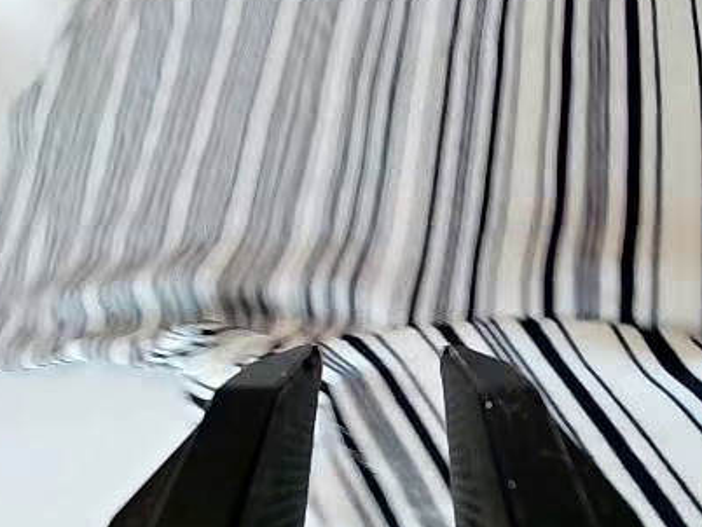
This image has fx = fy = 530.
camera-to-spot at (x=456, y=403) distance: 0.08 metres
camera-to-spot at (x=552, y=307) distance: 0.14 metres
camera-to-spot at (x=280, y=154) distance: 0.23 metres
